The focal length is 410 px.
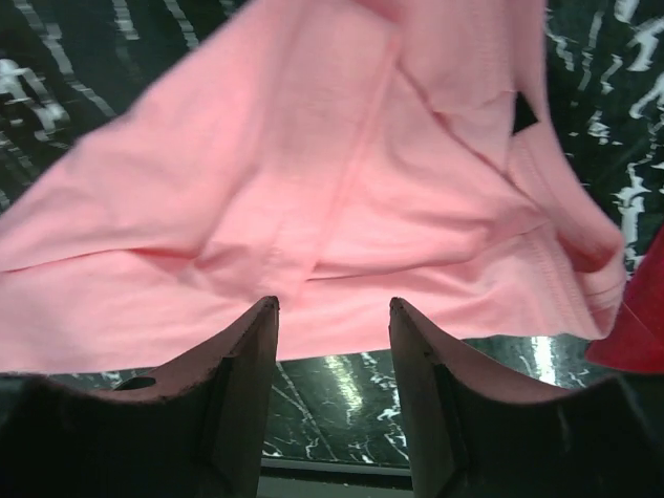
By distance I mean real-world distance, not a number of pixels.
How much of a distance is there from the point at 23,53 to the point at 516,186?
26.3 centimetres

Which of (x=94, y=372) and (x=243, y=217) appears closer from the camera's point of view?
(x=243, y=217)

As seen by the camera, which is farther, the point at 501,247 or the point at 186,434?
the point at 501,247

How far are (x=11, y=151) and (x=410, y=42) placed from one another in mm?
263

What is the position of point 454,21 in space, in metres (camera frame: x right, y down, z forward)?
(0.044, -0.082, 0.148)

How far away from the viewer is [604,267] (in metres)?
0.188

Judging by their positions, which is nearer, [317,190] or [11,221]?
[317,190]

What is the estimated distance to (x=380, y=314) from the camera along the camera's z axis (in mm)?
244

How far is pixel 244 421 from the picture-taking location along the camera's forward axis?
0.096 meters

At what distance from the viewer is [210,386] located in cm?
7.4

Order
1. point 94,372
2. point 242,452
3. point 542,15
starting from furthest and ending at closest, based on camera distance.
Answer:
point 94,372
point 542,15
point 242,452

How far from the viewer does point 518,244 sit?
18.6 cm

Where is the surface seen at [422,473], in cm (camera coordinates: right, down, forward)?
(2.2, 5.4, 9.7)

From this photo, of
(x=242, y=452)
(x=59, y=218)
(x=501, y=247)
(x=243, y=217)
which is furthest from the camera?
(x=59, y=218)

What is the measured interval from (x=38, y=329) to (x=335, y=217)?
34.2cm

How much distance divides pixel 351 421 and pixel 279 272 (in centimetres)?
17.7

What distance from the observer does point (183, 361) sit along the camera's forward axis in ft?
0.296

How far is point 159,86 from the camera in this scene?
20.4 cm

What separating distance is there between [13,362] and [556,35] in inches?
22.21

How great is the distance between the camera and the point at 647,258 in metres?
0.193

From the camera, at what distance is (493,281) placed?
0.198m

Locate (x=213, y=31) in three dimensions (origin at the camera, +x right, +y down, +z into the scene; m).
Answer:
(-0.054, -0.099, 0.188)

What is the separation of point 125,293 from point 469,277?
246 millimetres
